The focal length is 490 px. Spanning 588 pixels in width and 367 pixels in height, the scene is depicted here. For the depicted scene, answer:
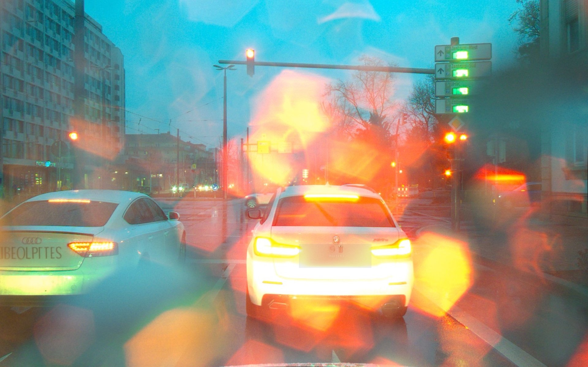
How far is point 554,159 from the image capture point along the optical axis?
1801cm

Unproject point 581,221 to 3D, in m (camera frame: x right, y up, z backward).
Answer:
(9.28, -1.29, -16.25)

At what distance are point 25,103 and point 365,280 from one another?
259ft

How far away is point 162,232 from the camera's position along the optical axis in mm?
6861

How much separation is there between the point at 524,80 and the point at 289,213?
44.0 ft

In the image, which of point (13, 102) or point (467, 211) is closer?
point (467, 211)

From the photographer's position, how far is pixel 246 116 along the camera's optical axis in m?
68.7

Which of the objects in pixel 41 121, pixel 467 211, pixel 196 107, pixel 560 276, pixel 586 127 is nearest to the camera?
pixel 467 211

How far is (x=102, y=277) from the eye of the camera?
5.11 metres

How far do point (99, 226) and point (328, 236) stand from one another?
2.40 metres

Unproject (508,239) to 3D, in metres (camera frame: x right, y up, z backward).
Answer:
(5.57, -1.50, -13.15)

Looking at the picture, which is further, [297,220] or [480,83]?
[480,83]

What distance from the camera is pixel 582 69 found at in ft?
52.8

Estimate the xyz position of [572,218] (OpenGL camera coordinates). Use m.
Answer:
(9.26, -1.22, -16.75)

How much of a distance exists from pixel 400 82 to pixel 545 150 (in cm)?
639

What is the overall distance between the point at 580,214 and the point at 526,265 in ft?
29.8

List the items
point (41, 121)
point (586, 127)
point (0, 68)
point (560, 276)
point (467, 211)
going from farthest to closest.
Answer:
1. point (41, 121)
2. point (0, 68)
3. point (586, 127)
4. point (560, 276)
5. point (467, 211)

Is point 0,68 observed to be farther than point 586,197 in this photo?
Yes

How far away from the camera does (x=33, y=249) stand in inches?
193

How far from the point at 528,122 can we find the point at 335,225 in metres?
13.2

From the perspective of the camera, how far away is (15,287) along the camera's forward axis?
486 centimetres

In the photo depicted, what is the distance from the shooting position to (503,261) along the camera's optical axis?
9572 millimetres

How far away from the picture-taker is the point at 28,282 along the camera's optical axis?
16.0ft
